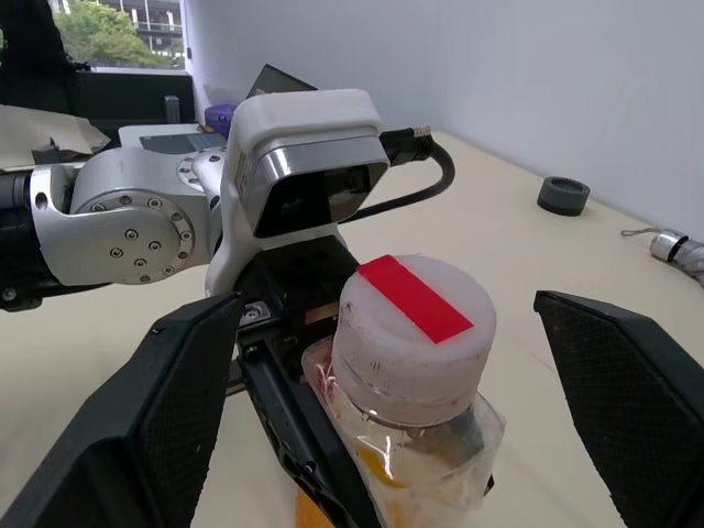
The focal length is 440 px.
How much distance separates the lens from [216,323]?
0.086 meters

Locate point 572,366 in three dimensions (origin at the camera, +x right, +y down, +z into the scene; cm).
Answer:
(4.7, 2.2, 9.0)

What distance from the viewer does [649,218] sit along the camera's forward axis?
2.040ft

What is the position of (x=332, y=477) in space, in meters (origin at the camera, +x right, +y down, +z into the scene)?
(-0.004, 0.057, 0.115)

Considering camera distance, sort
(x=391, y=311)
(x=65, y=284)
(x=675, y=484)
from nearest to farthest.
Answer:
(x=675, y=484) < (x=391, y=311) < (x=65, y=284)

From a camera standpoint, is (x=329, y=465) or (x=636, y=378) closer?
(x=636, y=378)

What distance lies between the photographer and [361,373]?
10.8 cm

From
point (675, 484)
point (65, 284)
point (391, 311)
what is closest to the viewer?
point (675, 484)

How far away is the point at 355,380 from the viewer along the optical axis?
4.35 inches

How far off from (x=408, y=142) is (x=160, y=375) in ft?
0.464

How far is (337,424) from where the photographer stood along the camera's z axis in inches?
4.82

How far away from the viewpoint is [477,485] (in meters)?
0.120

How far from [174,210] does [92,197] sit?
0.035 m

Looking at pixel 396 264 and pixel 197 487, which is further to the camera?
pixel 396 264

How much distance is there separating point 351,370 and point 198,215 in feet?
0.460

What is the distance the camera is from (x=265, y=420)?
13.6 cm

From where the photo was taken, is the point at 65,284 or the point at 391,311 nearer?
the point at 391,311

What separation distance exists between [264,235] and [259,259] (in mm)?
14

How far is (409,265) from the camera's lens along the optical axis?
0.407 feet

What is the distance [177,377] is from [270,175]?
0.073 metres

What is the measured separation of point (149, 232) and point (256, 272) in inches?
2.99

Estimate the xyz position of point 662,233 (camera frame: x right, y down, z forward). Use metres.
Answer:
(0.388, -0.035, 0.528)

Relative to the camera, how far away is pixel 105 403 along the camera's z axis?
6.1cm
